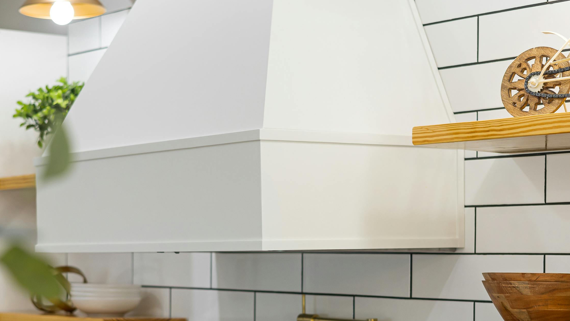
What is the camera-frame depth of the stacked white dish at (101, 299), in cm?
276.8
